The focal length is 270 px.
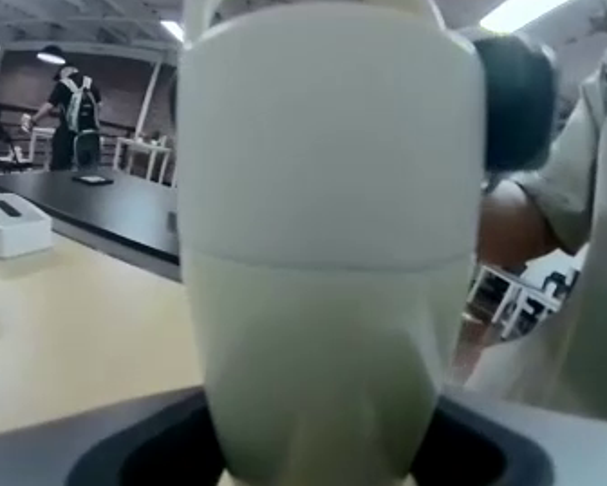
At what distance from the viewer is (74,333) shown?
29.3 centimetres

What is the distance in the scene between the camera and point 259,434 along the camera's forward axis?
7.0 cm

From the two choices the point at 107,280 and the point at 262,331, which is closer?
the point at 262,331

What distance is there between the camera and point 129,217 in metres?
0.752

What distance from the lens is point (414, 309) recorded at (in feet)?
0.192

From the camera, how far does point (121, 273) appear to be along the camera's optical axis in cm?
46.9

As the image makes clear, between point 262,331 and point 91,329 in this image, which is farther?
point 91,329

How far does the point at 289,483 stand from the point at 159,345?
13.42 inches

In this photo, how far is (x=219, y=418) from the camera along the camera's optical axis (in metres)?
0.078

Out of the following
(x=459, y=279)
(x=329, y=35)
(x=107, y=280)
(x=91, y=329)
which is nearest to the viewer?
(x=329, y=35)

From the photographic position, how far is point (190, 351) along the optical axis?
357 millimetres

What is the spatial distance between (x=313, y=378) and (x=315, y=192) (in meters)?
0.043

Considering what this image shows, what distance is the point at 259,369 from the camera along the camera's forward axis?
63mm

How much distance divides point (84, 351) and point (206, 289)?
13.87 inches

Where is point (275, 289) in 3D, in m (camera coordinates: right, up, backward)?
(-0.006, -0.010, -0.057)

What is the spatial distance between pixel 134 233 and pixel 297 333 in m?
0.752

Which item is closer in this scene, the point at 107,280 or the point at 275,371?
the point at 275,371

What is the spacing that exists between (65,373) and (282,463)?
323mm

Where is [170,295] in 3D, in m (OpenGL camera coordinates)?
(-0.246, -0.096, -0.468)

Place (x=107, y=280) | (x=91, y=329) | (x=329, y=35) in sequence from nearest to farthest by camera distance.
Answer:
(x=329, y=35) < (x=91, y=329) < (x=107, y=280)

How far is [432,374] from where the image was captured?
68 millimetres

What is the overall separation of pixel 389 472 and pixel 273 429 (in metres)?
0.049

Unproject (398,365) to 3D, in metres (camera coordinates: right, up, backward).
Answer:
(0.024, -0.031, -0.061)
